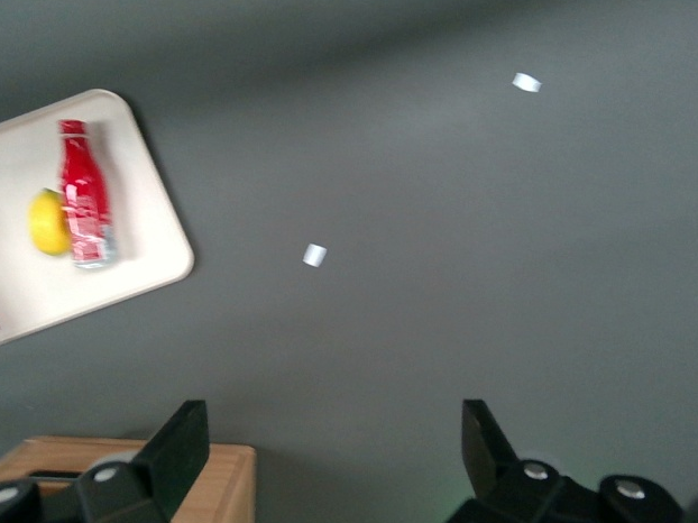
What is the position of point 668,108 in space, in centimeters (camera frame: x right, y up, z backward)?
(45.1, 21.7, -59.5)

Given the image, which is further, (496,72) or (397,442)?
(397,442)

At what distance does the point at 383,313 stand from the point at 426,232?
13.3 cm

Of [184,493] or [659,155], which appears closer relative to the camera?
[184,493]

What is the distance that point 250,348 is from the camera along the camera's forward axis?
2.074 ft

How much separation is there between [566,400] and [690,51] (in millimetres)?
532

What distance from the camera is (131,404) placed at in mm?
640

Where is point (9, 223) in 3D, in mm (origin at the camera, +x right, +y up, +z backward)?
(-460, 51, -590)

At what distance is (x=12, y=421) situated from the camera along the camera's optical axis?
0.638 m

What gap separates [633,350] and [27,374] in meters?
0.904

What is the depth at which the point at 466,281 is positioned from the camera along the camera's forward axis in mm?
628

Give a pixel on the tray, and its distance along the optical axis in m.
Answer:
[152,260], 0.603 m

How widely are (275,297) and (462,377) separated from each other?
306 millimetres

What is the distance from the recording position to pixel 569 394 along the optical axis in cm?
66.4

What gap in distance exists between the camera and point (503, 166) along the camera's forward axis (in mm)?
601

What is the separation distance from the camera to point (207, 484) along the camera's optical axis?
1.862 feet

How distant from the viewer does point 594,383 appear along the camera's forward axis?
662 mm

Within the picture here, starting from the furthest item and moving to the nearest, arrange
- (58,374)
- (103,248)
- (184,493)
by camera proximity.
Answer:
(58,374) > (103,248) > (184,493)
